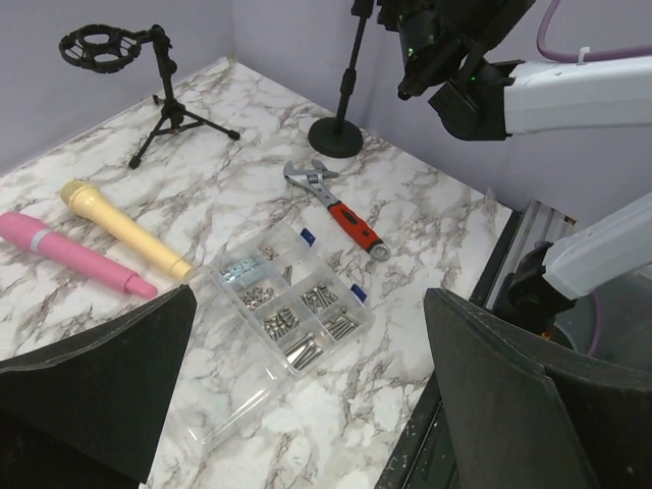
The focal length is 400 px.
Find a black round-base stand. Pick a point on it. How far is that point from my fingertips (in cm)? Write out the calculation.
Where the fingertips would meet: at (311, 299), depth ≈ 14.9 cm
Black round-base stand: at (333, 143), depth ≈ 77.2 cm
Forward = object depth - fingertip depth = 77.2 - 14.9 = 62.3 cm
Right of the fingertips ≈ 1.6 cm
Down from the fingertips ≈ -22.4 cm
Distance = sqrt(forward^2 + right^2 + down^2) = sqrt(62.3^2 + 1.6^2 + (-22.4)^2) = 66.2 cm
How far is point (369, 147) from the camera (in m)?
0.806
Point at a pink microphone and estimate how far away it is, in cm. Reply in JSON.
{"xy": [28, 233], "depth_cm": 52.4}
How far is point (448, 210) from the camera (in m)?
0.735
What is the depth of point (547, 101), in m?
0.354
